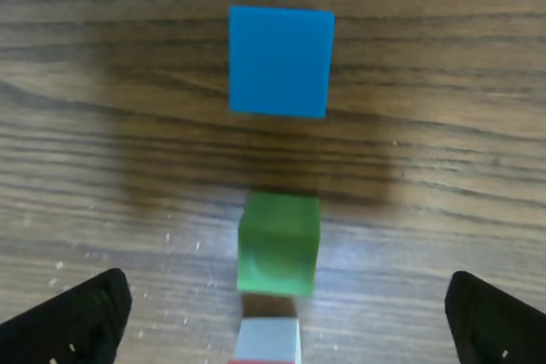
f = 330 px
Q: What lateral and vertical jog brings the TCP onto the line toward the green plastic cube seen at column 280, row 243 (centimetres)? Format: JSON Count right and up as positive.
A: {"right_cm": -0.3, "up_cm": 0.9}
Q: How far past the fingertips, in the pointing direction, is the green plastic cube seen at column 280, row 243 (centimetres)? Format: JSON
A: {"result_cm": 1.0}
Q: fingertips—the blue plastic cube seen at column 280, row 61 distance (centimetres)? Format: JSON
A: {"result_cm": 6.4}
